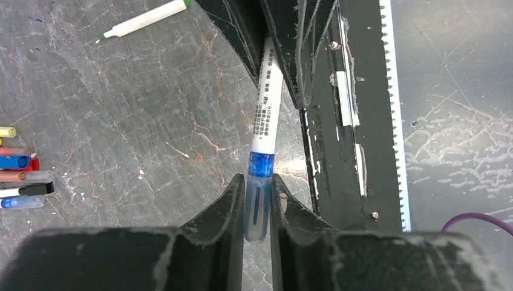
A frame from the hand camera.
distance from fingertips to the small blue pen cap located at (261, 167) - 0.030 meters
